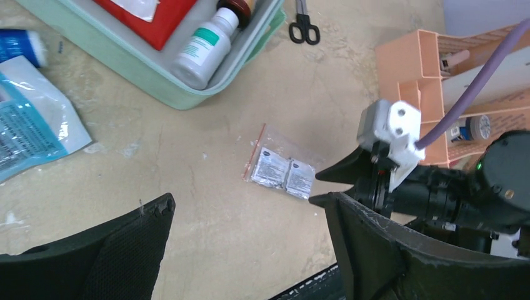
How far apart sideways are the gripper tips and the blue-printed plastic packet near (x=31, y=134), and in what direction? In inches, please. left 8.3 in
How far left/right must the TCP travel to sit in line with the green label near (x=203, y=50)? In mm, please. left 64 mm
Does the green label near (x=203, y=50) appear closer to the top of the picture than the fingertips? yes
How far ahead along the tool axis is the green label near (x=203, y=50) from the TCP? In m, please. 0.199 m
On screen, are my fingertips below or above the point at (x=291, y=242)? above
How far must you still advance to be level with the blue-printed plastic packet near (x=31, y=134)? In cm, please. 9.5 cm
